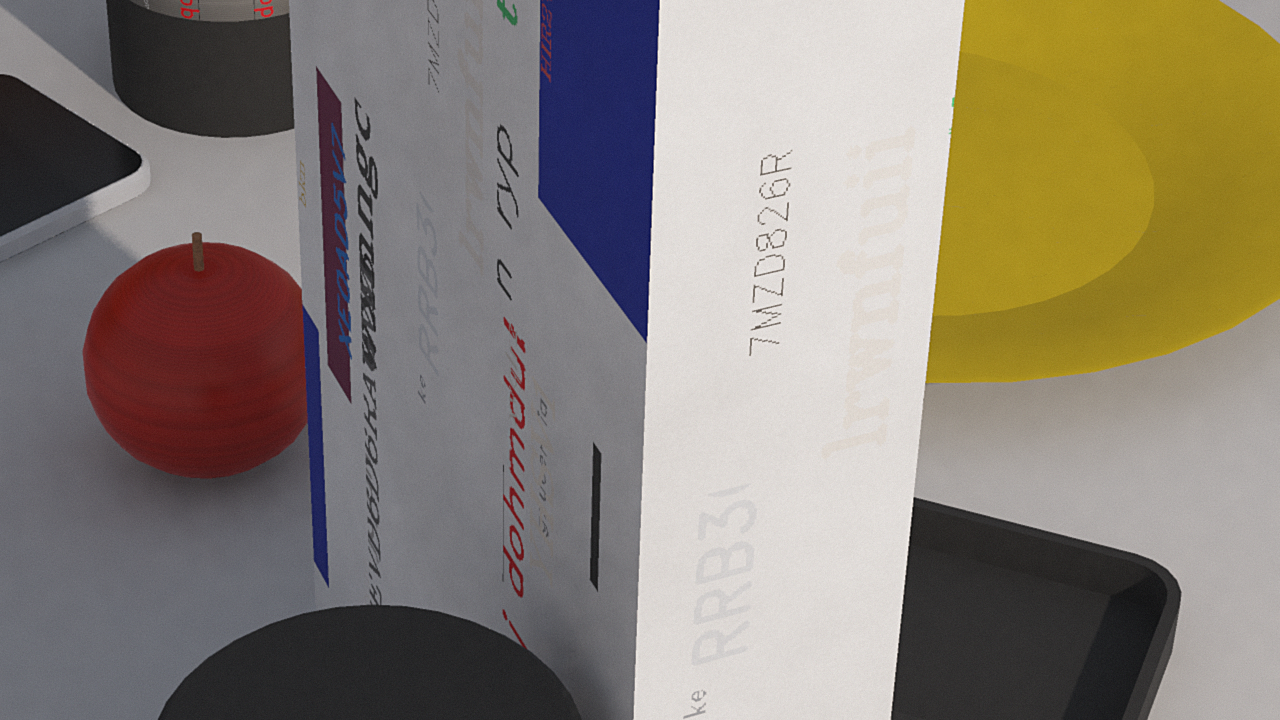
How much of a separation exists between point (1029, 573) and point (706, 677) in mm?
236

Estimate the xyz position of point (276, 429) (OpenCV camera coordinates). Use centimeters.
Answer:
(-9.1, 1.7, 77.4)

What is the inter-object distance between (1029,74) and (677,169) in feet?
1.637

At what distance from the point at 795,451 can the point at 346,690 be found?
0.305ft

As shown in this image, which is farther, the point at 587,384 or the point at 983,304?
the point at 983,304

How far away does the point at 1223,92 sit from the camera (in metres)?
0.938

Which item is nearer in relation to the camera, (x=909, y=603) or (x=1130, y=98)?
(x=909, y=603)

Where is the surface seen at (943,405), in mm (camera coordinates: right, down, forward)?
(81, 12, 830)

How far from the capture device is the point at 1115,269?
34.51 inches

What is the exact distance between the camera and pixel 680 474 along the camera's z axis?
0.518 m

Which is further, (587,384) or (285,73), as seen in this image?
(285,73)

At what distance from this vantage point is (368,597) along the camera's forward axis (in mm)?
702

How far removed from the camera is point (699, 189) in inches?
19.09

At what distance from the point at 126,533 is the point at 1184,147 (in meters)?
0.343

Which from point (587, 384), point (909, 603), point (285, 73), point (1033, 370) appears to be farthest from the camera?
point (285, 73)

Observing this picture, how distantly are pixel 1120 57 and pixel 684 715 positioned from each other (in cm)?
46.1

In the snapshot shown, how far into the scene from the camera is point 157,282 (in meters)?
0.770

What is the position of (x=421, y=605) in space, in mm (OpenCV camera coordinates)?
(-47, 52, 662)

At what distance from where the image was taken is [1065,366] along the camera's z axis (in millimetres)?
811

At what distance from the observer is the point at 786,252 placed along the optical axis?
50.0 cm

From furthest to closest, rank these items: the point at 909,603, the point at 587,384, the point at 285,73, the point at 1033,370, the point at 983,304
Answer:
the point at 285,73 → the point at 983,304 → the point at 1033,370 → the point at 909,603 → the point at 587,384

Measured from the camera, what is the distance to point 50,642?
0.744m

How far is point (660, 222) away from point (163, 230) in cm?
42.5
